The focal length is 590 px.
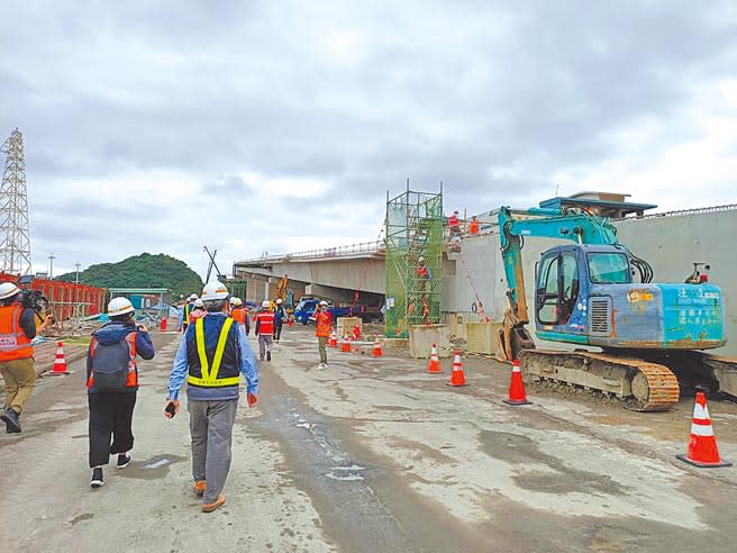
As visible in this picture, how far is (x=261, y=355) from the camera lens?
56.7ft

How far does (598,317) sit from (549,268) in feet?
5.82

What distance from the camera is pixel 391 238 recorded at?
2678 cm

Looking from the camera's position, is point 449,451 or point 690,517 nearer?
point 690,517

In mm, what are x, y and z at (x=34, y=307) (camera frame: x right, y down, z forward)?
(-4718, 436, 8352)

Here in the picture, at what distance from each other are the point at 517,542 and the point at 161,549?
98.1 inches

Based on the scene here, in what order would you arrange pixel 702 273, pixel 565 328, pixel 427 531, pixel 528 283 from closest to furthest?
pixel 427 531, pixel 565 328, pixel 702 273, pixel 528 283

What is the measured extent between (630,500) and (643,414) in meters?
4.72

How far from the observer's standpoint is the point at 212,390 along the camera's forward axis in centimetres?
488

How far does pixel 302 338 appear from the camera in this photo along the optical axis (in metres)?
28.4

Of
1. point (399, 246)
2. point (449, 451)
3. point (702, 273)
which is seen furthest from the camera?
point (399, 246)

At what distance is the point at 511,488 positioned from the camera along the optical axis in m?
5.50

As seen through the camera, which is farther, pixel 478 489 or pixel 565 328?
pixel 565 328

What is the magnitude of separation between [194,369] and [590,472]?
4113mm

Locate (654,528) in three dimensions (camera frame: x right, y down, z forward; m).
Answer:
(2.22, 1.96, 4.60)

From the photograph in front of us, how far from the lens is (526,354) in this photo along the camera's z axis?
1280 cm

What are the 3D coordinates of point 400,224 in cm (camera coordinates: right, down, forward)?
(143, -233, 2644)

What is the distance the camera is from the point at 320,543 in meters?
4.14

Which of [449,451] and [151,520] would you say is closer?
[151,520]

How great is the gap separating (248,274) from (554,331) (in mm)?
65289

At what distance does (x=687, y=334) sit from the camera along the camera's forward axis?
386 inches

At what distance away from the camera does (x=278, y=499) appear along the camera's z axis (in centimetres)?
503

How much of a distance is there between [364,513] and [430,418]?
13.8ft
